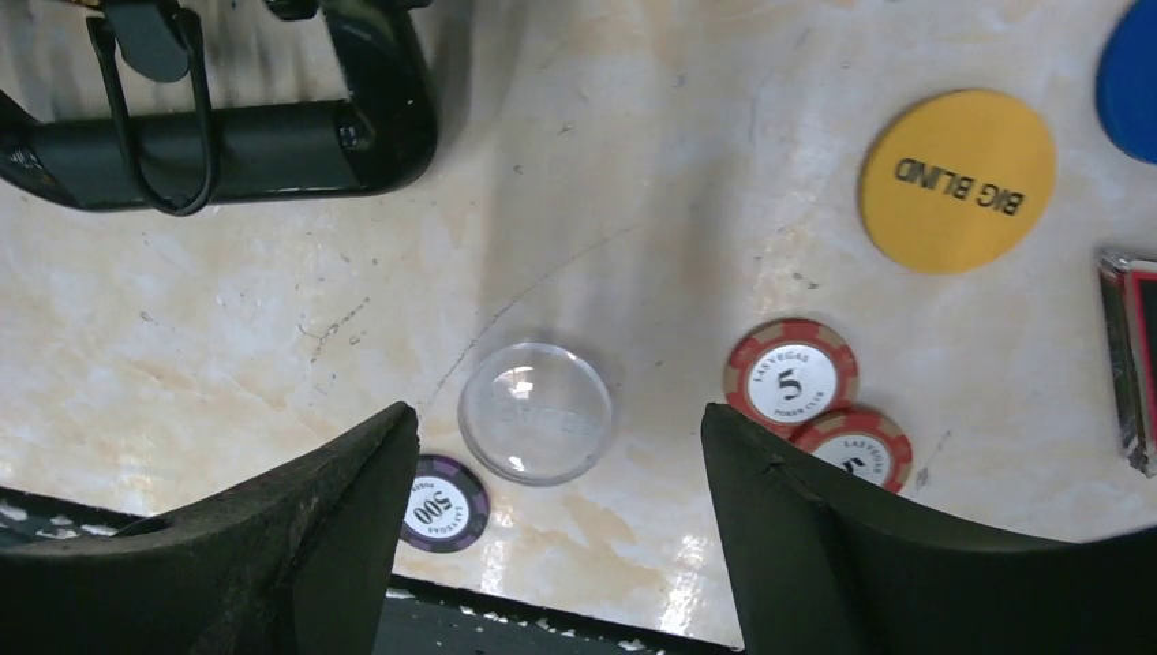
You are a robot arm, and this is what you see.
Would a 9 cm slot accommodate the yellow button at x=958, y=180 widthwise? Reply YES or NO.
YES
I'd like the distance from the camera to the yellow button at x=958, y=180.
155 mm.
